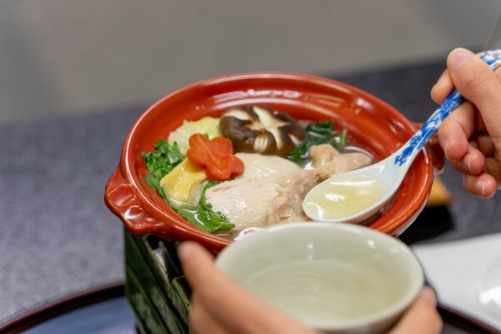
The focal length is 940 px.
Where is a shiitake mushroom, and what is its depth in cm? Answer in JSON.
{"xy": [261, 130], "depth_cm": 55.7}
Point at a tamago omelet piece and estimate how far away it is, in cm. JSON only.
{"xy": [183, 183], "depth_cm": 52.6}
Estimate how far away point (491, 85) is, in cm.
52.8
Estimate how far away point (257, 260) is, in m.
0.405
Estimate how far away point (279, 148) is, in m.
0.560
